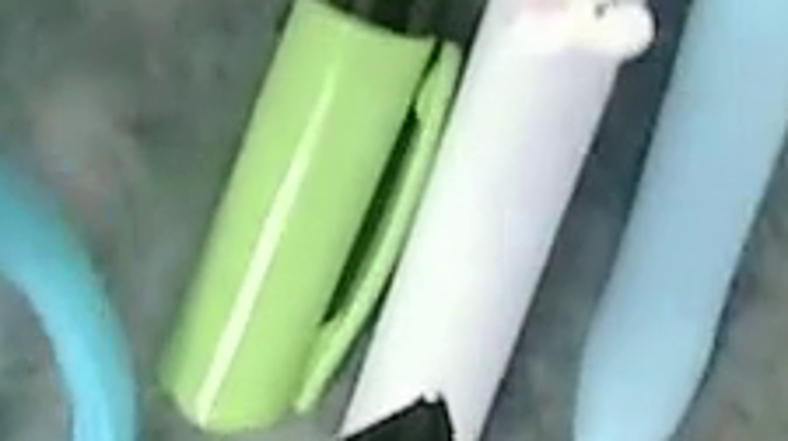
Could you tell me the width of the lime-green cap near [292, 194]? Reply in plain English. The lime-green cap near [292, 194] is approximately 1.5 centimeters in width.
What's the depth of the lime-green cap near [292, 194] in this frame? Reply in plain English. The lime-green cap near [292, 194] has a depth from the camera of 13.3 centimeters.
